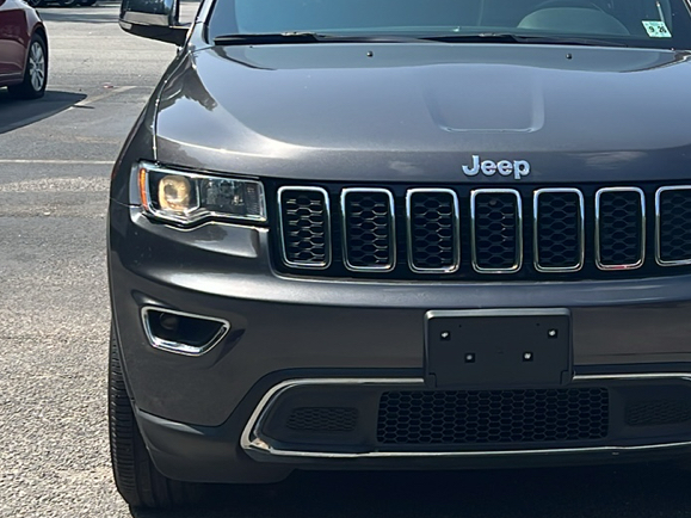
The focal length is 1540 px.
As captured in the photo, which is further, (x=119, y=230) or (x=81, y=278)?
(x=81, y=278)

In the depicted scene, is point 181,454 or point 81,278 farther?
point 81,278

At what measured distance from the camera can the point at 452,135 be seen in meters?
3.69

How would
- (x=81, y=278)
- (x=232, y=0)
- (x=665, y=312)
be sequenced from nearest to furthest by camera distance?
(x=665, y=312)
(x=232, y=0)
(x=81, y=278)

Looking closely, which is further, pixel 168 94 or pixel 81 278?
pixel 81 278

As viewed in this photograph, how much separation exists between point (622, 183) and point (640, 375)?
1.49 feet

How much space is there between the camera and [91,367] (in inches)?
228

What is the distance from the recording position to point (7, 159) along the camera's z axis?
1127cm

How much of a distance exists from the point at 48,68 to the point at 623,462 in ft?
48.5

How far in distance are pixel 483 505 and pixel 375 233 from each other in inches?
41.5

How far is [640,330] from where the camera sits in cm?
352

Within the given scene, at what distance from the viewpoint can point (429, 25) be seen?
4816 millimetres

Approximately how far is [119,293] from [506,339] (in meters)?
1.01

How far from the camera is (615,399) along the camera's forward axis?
3.59 m

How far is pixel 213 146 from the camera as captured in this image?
3.80m

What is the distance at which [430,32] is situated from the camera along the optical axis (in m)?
4.75

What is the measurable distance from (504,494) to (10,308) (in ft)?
10.0

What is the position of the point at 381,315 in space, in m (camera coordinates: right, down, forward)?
(0.08, 0.13, 3.50)

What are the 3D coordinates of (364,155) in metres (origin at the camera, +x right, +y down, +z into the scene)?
(0.05, -0.24, 3.65)

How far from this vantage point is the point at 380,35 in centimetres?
475

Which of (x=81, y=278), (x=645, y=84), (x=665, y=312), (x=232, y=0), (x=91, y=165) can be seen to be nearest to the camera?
(x=665, y=312)

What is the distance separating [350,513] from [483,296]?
1.01m

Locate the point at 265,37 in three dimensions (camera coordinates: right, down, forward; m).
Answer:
(-0.24, -0.68, 4.77)
